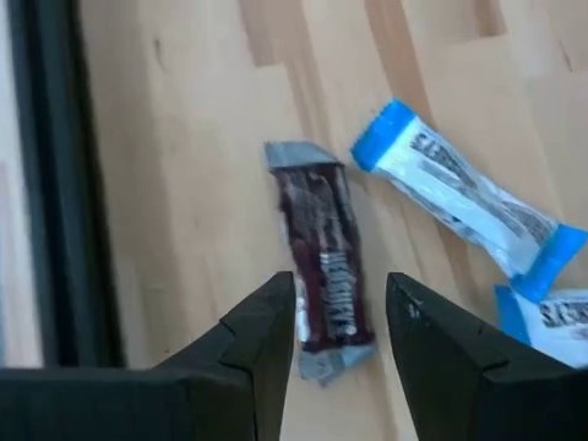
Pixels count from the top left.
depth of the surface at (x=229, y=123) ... 166 millimetres
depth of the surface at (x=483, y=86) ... 167 millimetres
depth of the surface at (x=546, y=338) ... 135 millimetres
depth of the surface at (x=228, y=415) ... 46 millimetres
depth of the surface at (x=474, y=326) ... 72 millimetres
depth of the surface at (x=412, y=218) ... 158 millimetres
